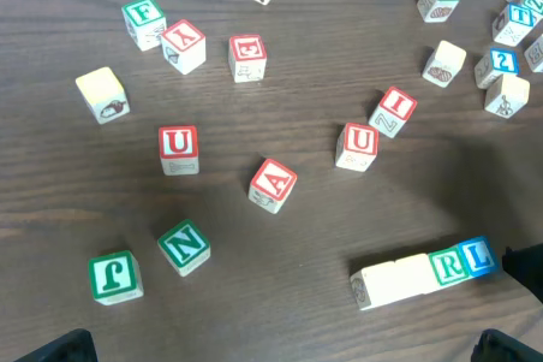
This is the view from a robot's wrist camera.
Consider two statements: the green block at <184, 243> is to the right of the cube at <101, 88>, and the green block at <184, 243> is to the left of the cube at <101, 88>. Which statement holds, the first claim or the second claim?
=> the first claim
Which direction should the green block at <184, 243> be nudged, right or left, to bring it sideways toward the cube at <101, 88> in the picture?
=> left
